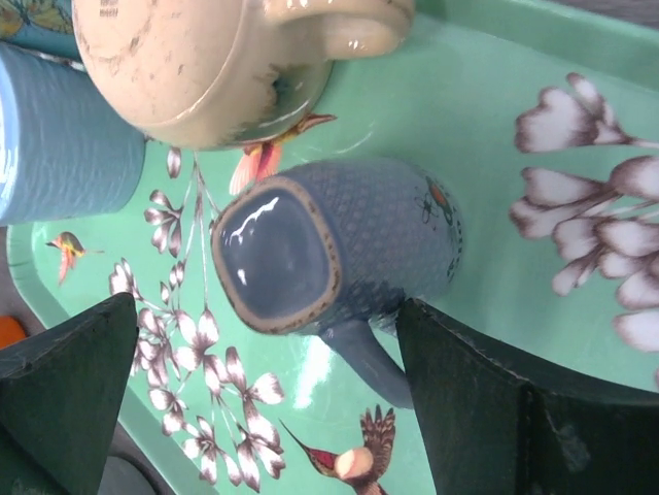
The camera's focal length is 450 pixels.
> When pixel columns are numbered from the right, which object has the smaller column index, the beige mug located at [208, 71] or the blue mug located at [336, 241]?
the blue mug
> Is a rightward move in the image the correct choice for getting from the blue mug located at [336, 241] to the beige mug located at [208, 71]?
no
> If the photo were a map with north at the top, would the beige mug located at [208, 71] be south of the blue mug located at [336, 241]?
no
